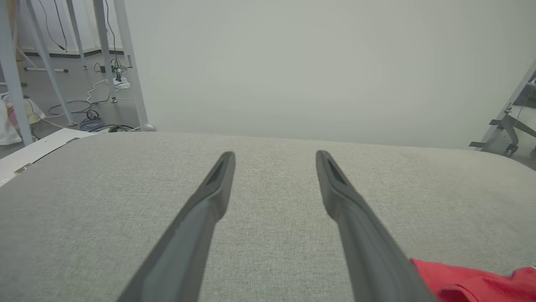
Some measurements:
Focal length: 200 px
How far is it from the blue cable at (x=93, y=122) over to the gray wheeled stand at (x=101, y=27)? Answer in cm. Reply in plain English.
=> The distance of the blue cable at (x=93, y=122) from the gray wheeled stand at (x=101, y=27) is about 53.9 cm.
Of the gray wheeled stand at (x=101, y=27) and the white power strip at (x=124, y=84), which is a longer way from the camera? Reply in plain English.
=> Of the gray wheeled stand at (x=101, y=27) and the white power strip at (x=124, y=84), the more remote from the camera is the white power strip.
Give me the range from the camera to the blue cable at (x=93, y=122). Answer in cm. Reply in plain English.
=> Along the camera's viewing axis, the blue cable at (x=93, y=122) is 113.0 cm out.
